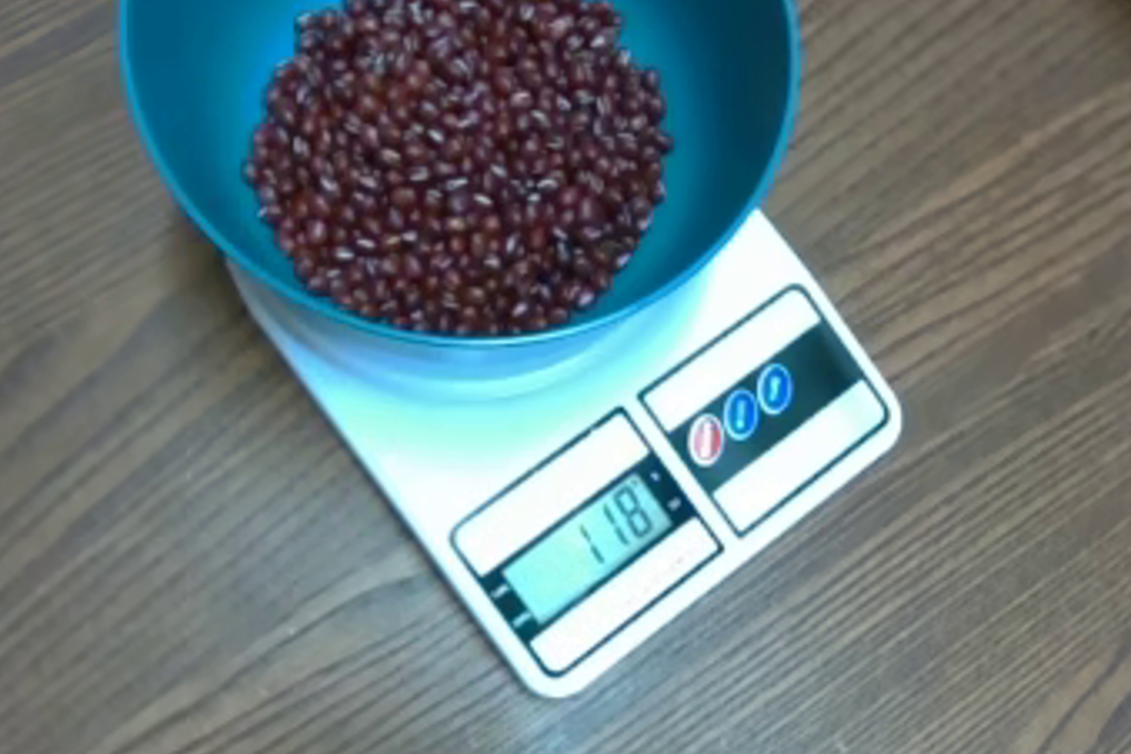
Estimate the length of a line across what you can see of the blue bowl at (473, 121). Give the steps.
Real size ≈ 15.8 cm
Endpoints: (138, 121), (792, 121)
Size in the image = 792 - 138 = 654 px
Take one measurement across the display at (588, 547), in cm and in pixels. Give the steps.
Real size ≈ 5.1 cm
Endpoints: (522, 597), (656, 497)
Size in the image = sqrt((656 - 522)^2 + (597 - 497)^2) = 167 px
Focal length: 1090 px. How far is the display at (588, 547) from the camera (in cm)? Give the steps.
Depth = focal length * real size / size in the image = 1090 * 5.1 / 167 = 33.3 cm
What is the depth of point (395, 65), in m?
0.314
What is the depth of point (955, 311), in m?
0.383
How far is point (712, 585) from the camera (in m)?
0.337
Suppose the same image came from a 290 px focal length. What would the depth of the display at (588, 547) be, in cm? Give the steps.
Depth = focal length * real size / size in the image = 290 * 5.1 / 167 = 8.9 cm
